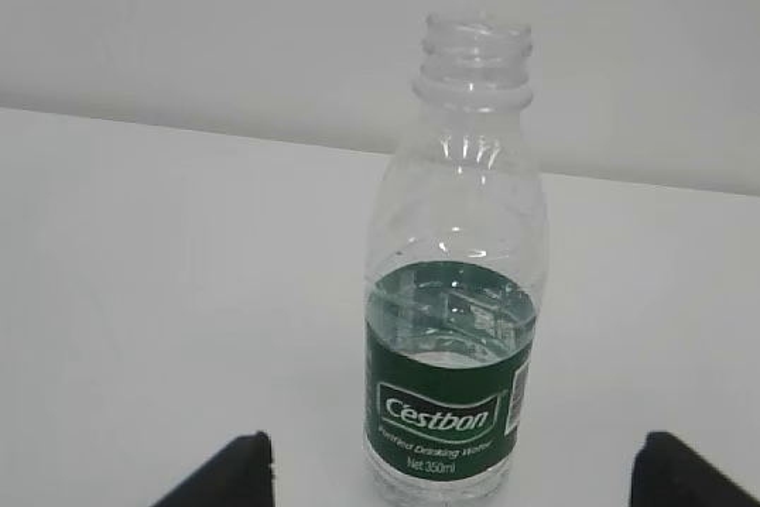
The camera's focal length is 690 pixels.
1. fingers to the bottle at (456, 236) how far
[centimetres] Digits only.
9.8
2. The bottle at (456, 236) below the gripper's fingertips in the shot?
no
